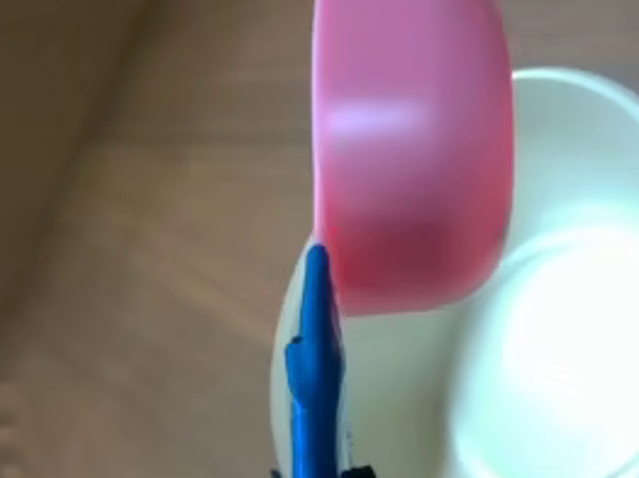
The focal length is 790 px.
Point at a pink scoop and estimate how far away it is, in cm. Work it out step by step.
Pixel: (413, 86)
Opposite edges: (313, 131), (513, 131)
Apparent span = 513 - 313 = 200 px
True span ≈ 3.3 cm
Depth = focal length × true span / apparent span = 790 × 3.3 / 200 = 13.0 cm
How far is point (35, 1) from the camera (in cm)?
87.4
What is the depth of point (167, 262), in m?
0.638
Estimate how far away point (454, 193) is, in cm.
12.8
